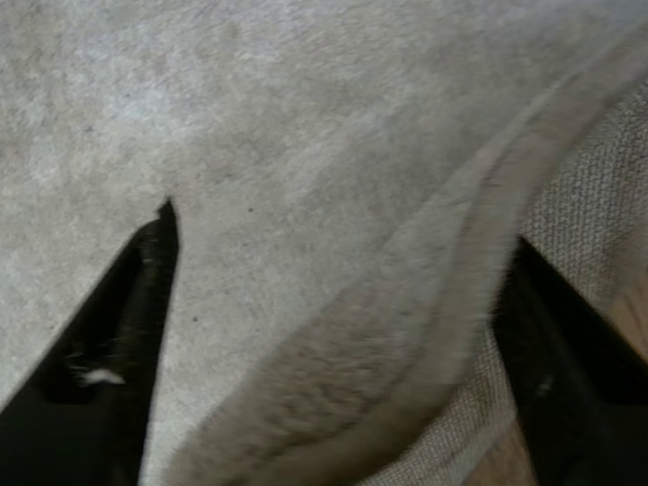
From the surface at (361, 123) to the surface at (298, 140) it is 0.035 metres.
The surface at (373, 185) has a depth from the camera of 0.327 metres.
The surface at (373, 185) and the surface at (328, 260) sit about 0.055 metres from each other.
